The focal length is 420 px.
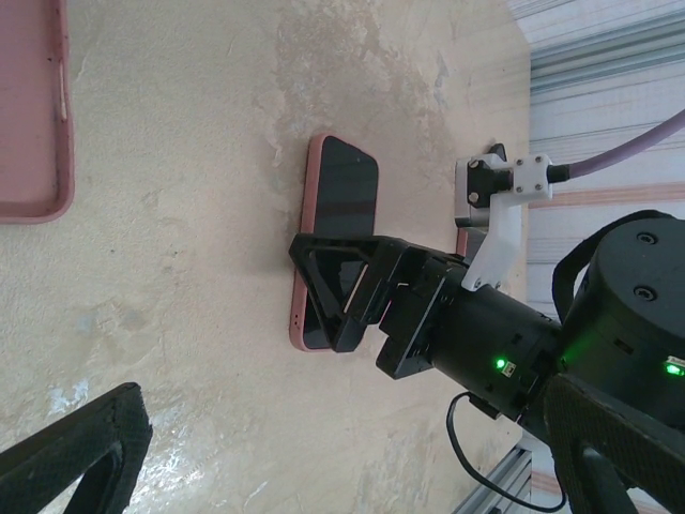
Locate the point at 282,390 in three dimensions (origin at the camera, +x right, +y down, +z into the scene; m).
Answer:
(-0.036, 0.087, 0.267)

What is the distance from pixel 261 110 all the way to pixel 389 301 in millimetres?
137

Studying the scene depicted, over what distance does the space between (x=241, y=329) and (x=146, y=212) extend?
0.085 metres

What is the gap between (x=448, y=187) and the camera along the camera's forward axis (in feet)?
1.548

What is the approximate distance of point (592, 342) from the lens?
0.158m

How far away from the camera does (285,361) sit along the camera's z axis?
0.883 ft

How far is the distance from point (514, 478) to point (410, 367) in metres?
0.620

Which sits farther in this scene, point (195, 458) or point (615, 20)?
point (615, 20)

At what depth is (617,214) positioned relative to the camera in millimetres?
719

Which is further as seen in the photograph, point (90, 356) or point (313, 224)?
point (313, 224)

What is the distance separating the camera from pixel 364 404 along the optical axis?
0.340 metres

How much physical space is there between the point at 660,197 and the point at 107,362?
822 mm

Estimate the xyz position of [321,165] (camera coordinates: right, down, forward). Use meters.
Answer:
(-0.011, -0.060, 0.281)

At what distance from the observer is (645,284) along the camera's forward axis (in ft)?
0.477

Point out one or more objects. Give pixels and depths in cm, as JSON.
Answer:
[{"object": "empty pink case", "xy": [32, 117], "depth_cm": 15.8}]

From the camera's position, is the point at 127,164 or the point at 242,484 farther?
the point at 242,484

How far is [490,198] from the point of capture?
0.719ft

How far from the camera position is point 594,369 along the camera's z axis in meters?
0.160
